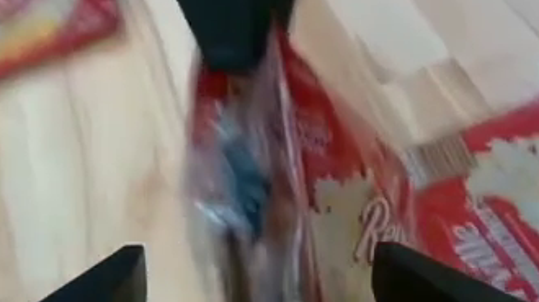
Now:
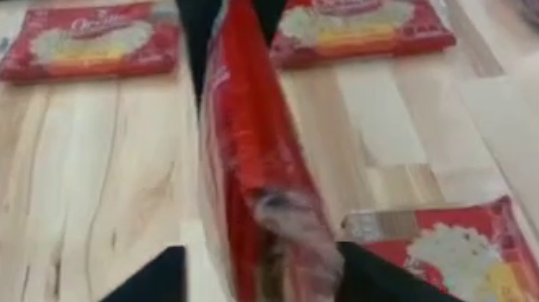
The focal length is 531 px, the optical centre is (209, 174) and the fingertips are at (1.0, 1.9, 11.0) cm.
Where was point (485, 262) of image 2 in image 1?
out of view
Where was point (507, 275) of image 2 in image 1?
out of view
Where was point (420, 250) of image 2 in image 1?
[480, 183]
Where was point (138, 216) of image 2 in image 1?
[137, 222]
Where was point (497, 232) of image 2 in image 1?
out of view
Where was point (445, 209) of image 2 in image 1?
[495, 120]
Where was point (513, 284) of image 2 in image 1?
out of view
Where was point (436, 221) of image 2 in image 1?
[490, 138]
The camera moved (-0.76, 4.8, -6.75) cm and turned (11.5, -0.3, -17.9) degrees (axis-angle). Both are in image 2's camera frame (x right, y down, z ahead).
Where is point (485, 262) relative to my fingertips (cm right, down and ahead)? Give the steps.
In image 1: out of view, so can't triangulate
Depth ≈ 29.9 cm
Right of the camera ≈ 15.7 cm
Down from the camera ≈ 5.0 cm
Offset = (right, down, depth) - fingertips = (15.7, 5.0, 29.9) - (1.0, 1.9, 11.0) = (14.7, 3.1, 18.9) cm
Between the fingers? no
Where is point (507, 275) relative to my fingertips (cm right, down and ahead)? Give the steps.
In image 1: out of view, so can't triangulate
Depth ≈ 29.2 cm
Right of the camera ≈ 16.6 cm
Down from the camera ≈ 5.6 cm
Offset = (right, down, depth) - fingertips = (16.6, 5.6, 29.2) - (1.0, 1.9, 11.0) = (15.6, 3.7, 18.2) cm
Between the fingers? no
